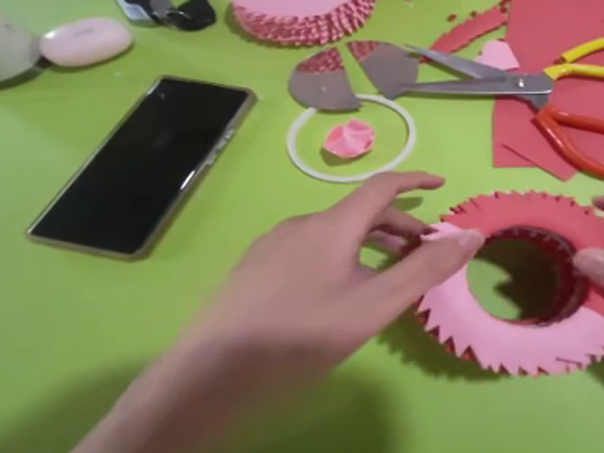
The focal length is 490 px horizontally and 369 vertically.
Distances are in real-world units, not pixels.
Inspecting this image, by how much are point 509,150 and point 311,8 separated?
0.203m

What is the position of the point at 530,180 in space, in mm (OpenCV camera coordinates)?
(147, -36, 302)

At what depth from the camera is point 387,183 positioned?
0.249 m

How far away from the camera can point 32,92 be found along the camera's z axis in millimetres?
434

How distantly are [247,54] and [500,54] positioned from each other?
0.661ft

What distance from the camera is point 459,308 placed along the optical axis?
0.221m

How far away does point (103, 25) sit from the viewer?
41.0cm

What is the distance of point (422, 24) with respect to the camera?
36.4 centimetres

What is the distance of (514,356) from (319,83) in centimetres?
28.0

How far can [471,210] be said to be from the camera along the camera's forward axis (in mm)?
229

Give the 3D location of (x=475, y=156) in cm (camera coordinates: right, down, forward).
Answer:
(11.5, -6.0, 31.9)

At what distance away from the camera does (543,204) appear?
0.729 feet

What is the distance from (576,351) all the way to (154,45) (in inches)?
16.38

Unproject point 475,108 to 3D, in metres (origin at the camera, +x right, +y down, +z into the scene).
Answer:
(0.119, -0.109, 0.326)

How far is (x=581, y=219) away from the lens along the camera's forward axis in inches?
8.52

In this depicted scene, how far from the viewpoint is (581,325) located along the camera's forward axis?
208 mm
